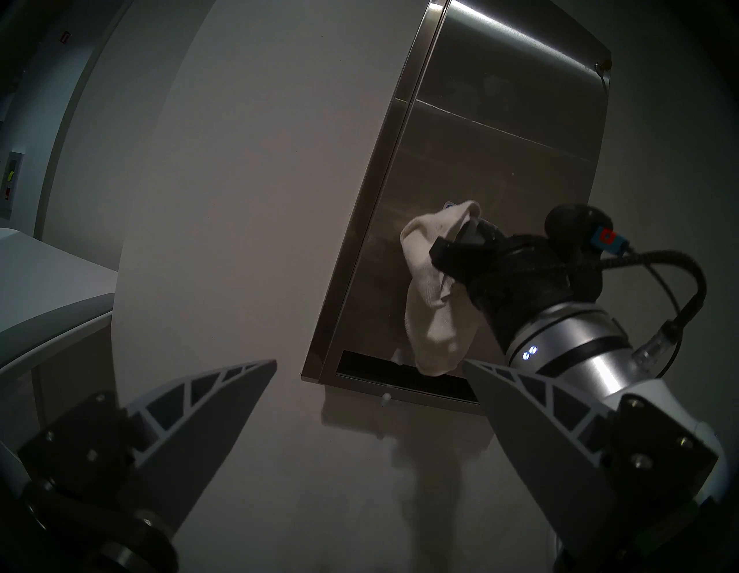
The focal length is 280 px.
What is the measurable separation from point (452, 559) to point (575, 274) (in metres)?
0.72

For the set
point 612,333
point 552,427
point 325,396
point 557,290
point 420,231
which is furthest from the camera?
point 325,396

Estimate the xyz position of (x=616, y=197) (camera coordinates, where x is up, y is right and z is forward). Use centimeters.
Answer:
(17.4, 47.8, 46.4)

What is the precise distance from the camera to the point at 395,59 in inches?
14.19

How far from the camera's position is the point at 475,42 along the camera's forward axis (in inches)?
12.89

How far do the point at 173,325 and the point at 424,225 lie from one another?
374mm

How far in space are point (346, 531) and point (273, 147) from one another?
669 millimetres

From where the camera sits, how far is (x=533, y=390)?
0.271ft

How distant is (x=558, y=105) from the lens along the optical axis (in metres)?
0.36

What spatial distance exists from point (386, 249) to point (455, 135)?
0.17 meters

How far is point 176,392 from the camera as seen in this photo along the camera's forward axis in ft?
0.24

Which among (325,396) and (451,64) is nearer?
(451,64)

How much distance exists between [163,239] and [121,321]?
14.3cm

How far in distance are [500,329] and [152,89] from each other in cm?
82.5

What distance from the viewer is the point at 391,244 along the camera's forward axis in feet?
1.17

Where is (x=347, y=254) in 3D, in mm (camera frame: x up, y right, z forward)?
(42, -26, 348)

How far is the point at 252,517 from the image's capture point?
445mm

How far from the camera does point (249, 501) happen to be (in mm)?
440

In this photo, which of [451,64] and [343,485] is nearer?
[451,64]

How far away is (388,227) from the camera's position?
0.35m

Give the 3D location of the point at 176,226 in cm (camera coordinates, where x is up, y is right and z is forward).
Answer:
(8.5, -26.5, 36.0)

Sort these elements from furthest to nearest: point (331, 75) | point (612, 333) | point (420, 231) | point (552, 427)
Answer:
1. point (331, 75)
2. point (420, 231)
3. point (612, 333)
4. point (552, 427)
